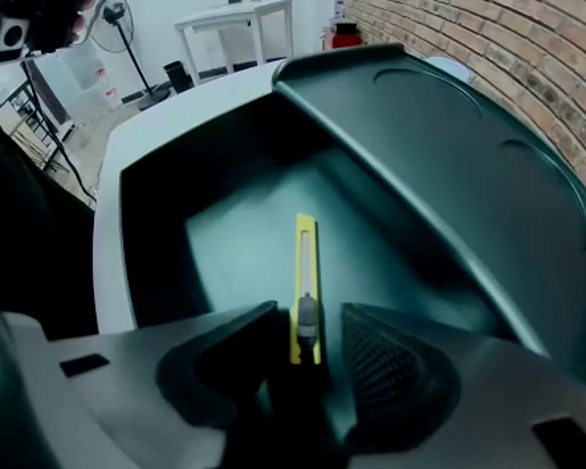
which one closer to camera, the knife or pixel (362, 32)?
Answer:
The knife.
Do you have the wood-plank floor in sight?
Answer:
No.
